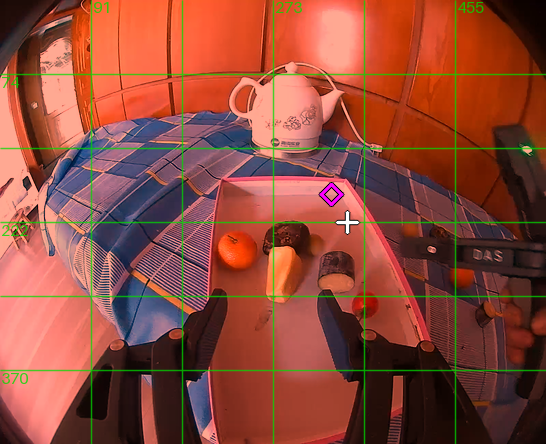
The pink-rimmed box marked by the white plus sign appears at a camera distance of 275 millimetres.
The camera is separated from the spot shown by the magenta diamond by 311 millimetres.
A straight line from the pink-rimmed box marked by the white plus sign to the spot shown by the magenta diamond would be 59 millimetres long.
